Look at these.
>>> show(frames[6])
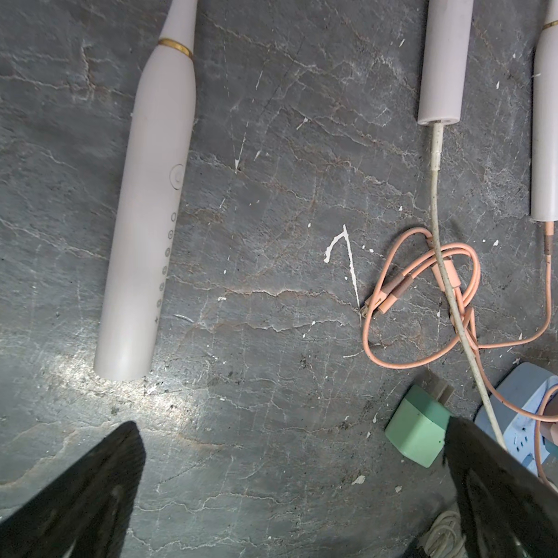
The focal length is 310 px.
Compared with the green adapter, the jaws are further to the left in the image.
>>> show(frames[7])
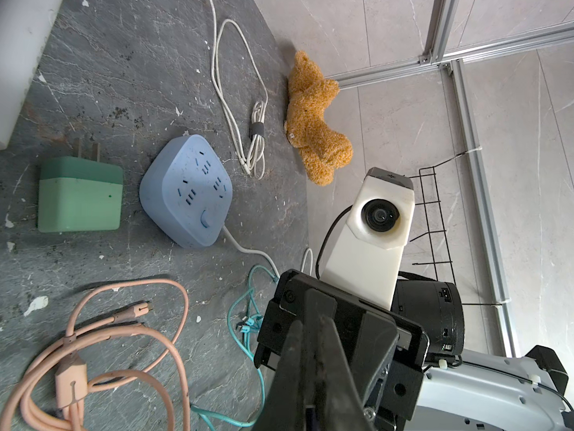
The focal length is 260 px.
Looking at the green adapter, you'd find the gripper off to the right in this shot.
